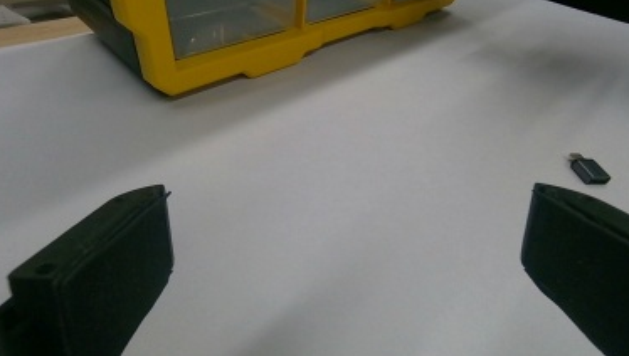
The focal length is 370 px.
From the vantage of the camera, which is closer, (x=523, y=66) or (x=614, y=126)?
(x=614, y=126)

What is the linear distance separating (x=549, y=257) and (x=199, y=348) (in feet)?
0.395

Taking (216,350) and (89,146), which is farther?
(89,146)

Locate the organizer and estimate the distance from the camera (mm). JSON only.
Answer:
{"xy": [288, 24], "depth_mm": 300}

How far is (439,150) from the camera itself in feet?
0.805

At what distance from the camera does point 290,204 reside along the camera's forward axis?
0.197m

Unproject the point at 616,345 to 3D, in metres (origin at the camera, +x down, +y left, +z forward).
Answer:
(0.031, -0.056, 0.068)

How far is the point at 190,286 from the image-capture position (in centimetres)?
15.6

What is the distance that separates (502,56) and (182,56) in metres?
0.311

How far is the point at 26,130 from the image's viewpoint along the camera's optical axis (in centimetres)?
21.9

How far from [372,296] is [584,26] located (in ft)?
1.659

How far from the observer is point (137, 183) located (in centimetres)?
19.5

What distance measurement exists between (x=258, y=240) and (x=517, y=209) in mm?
149

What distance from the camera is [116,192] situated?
0.190 meters

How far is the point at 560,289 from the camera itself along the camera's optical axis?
0.080 metres

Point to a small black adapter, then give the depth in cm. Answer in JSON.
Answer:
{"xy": [591, 170], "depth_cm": 23.5}

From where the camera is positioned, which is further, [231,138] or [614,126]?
[614,126]

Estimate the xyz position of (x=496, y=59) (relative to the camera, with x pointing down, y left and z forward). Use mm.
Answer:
(-118, -182, 364)

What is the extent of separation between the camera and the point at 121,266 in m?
0.067
